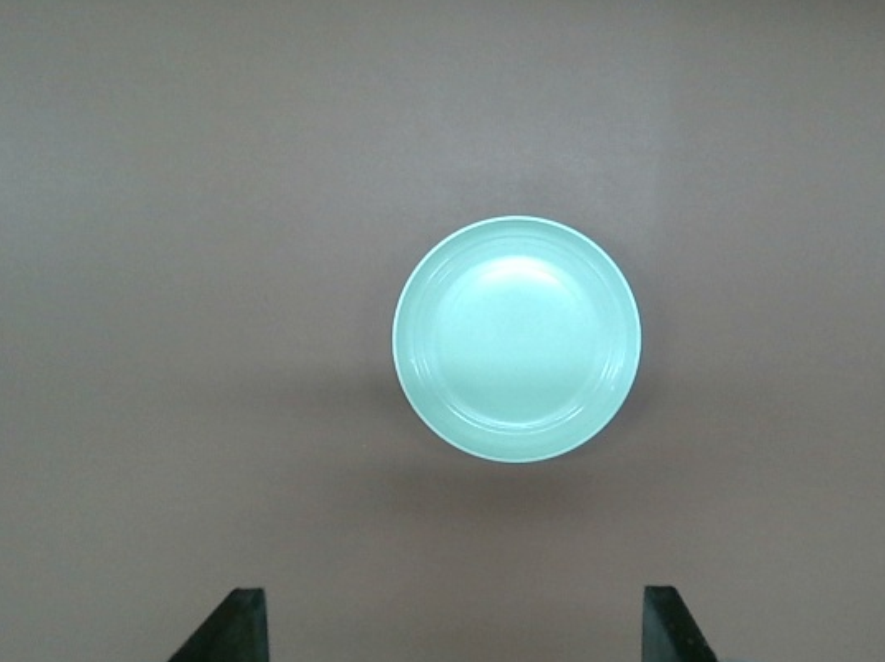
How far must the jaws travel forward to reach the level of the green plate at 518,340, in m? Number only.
0.370
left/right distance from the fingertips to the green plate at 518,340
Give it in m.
0.028 right
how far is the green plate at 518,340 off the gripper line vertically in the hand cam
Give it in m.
0.046 up
